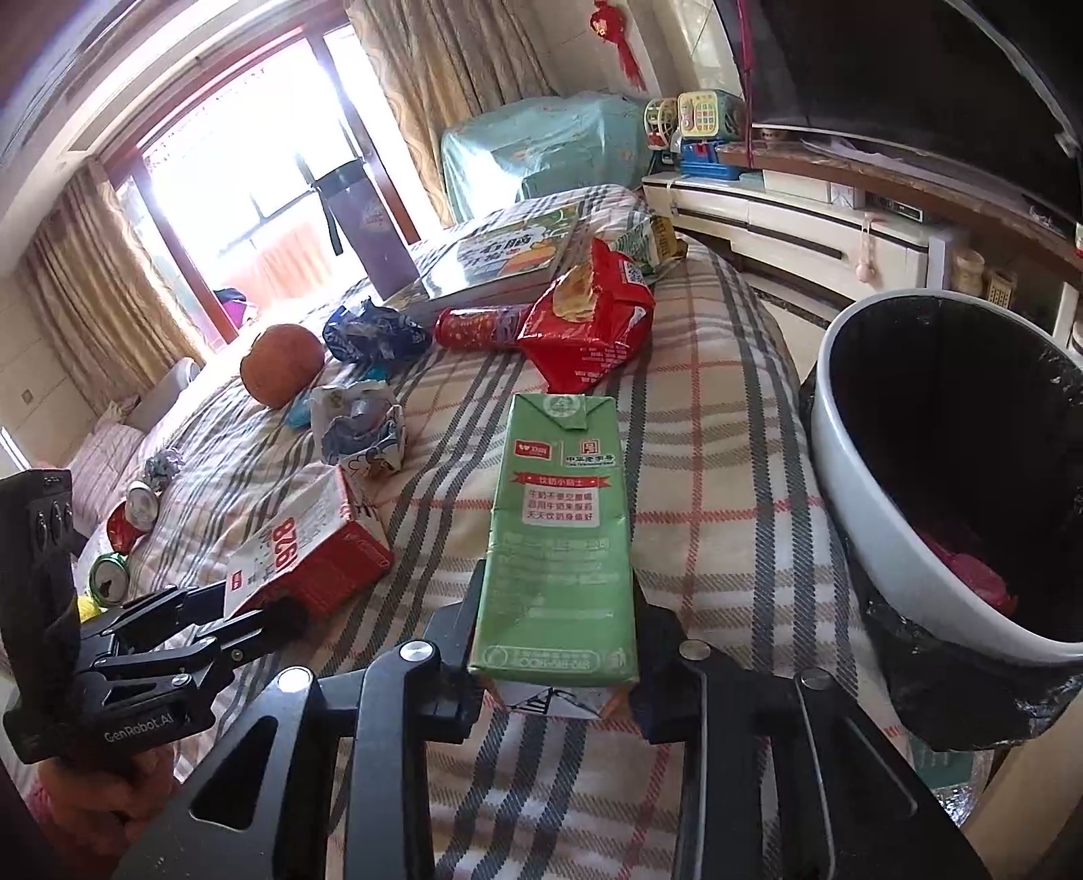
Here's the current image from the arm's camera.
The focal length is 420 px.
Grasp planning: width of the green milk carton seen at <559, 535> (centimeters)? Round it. 3 cm
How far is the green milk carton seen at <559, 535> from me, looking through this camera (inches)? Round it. 4 in
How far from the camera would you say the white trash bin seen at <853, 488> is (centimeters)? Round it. 10 cm
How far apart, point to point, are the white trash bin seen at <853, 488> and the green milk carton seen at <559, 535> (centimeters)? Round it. 9 cm
